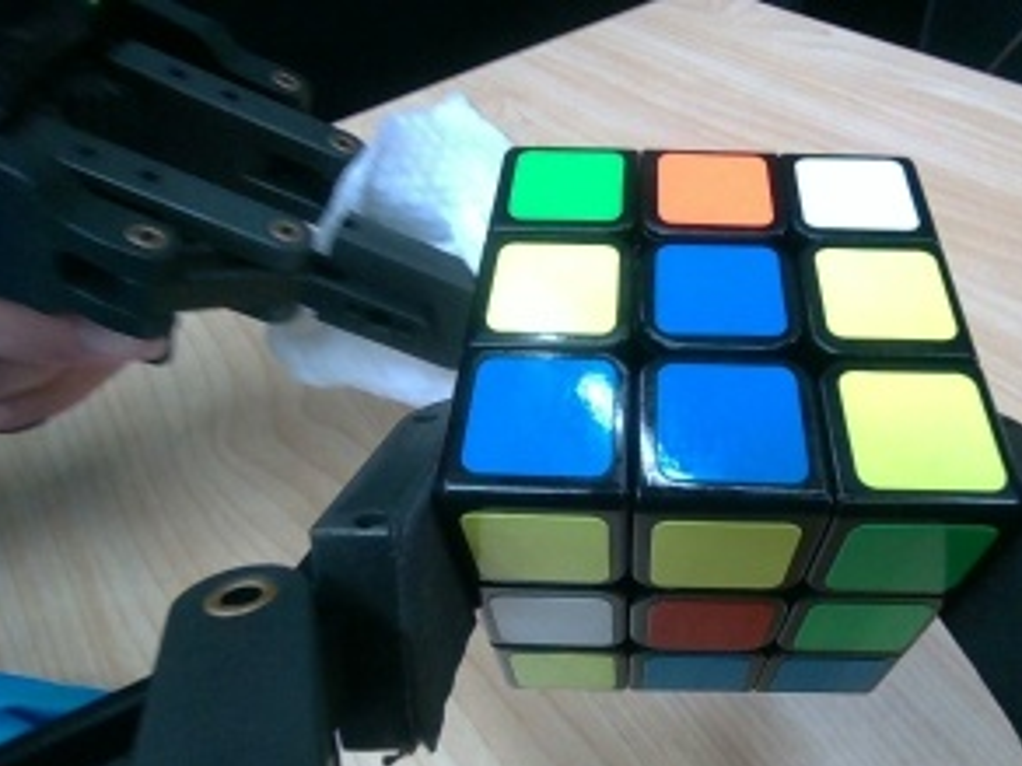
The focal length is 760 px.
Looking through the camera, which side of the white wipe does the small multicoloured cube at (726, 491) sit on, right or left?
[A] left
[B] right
B

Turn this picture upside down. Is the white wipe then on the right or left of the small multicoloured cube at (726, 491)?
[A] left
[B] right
B

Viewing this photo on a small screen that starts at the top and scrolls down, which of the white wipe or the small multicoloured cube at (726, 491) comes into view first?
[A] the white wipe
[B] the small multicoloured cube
A

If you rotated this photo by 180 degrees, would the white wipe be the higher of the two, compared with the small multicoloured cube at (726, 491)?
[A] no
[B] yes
A

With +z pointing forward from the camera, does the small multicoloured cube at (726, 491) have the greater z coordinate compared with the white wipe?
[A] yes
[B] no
B

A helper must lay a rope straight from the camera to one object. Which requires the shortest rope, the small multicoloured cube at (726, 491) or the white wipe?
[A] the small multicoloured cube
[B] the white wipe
A

